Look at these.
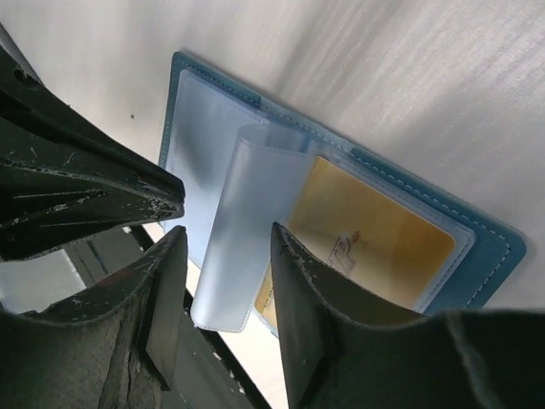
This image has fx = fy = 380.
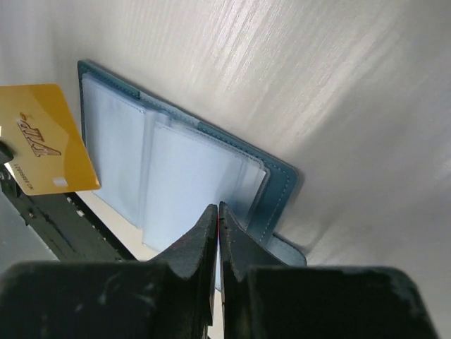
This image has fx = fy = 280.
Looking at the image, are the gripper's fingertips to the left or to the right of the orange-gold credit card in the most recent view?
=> right
